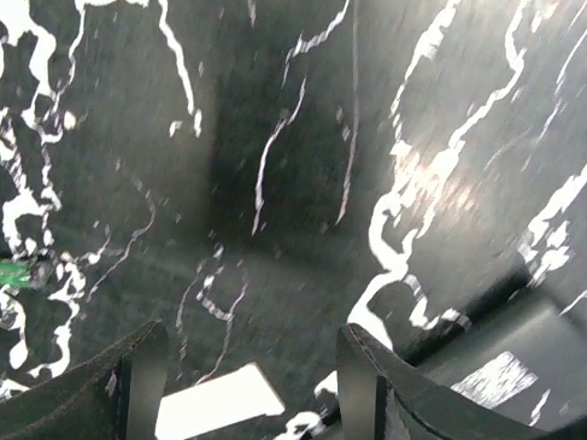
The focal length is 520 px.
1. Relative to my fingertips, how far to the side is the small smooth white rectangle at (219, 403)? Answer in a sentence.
The off-center distance of the small smooth white rectangle at (219, 403) from the gripper centerline is 1.6 cm left.
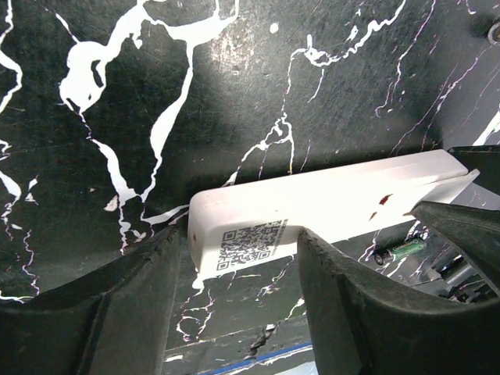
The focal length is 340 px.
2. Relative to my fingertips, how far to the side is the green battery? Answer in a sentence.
The off-center distance of the green battery from the gripper centerline is 11.8 cm right.
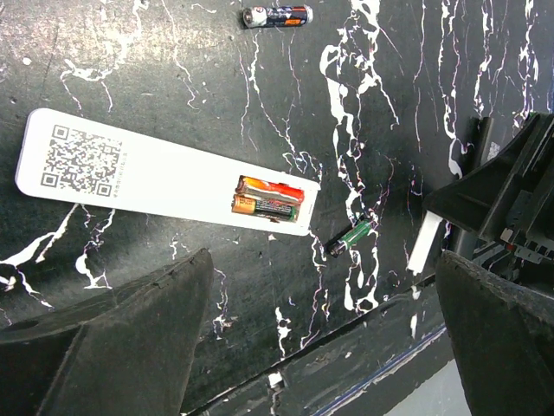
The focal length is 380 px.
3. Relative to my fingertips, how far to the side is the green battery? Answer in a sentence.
The off-center distance of the green battery from the gripper centerline is 3.0 cm right.
